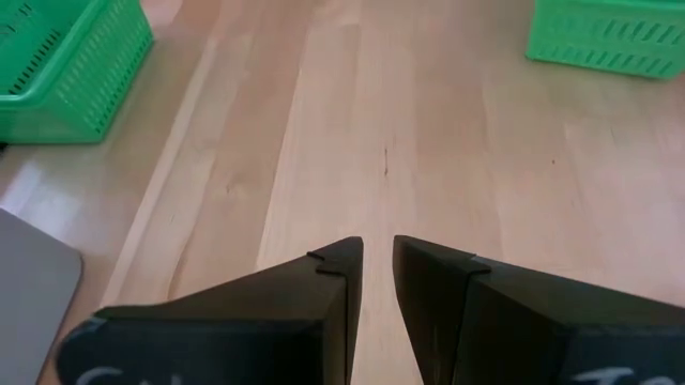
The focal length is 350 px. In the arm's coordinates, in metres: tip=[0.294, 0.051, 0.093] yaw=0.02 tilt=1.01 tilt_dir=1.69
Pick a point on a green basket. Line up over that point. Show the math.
Green basket: pixel (75, 42)
Where the gripper would land: (390, 337)
Error right in the picture ≈ -0.201 m
Error up in the picture ≈ 0.179 m
Picture right, in the arm's axes = (cos(yaw), sin(yaw)) = (cos(0.02), sin(0.02)) = (1.000, 0.020)
Picture up, in the arm's axes = (-sin(yaw), cos(yaw)) = (-0.020, 1.000)
Move = error right × picture right + error up × picture up = -0.201 × (1.000, 0.020) + 0.179 × (-0.020, 1.000) = (-0.205, 0.175) m
Target = tip + move = (0.294, 0.051) + (-0.205, 0.175) = (0.089, 0.226) m
Length of the move = √((-0.205)² + 0.175²) = 0.270 m
Lined up before moving (within 0.02 m)? 0.270 ≥ 0.02, so no
